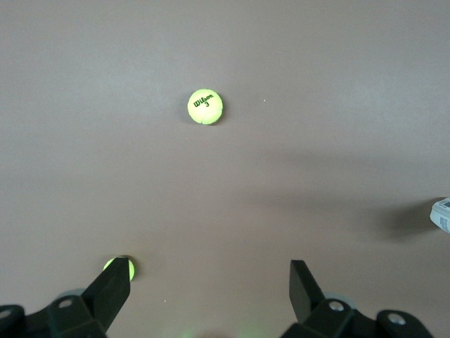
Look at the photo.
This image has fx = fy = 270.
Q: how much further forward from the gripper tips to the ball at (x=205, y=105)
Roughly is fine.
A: 366 millimeters forward.
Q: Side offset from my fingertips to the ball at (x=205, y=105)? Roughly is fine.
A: Just about 31 millimeters to the left.
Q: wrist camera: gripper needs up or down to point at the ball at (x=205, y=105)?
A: Shift up.
